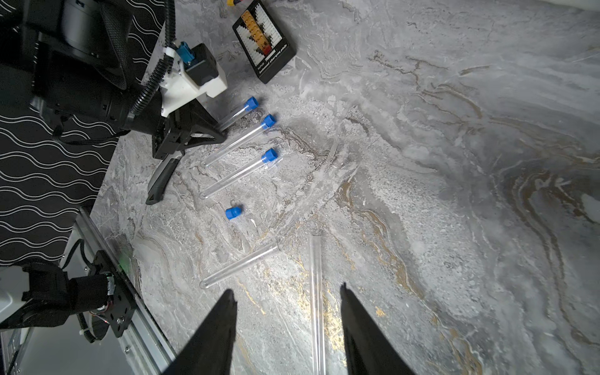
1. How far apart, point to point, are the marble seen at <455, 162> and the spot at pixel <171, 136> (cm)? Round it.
34 centimeters
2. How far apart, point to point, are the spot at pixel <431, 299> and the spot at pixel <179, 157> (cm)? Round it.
44 centimeters
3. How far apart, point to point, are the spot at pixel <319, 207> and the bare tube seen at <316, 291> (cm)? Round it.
9 centimeters
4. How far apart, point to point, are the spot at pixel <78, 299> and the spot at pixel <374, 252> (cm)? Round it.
53 centimeters
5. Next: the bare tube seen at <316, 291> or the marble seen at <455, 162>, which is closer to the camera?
the marble
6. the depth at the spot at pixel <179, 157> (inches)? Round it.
16 inches
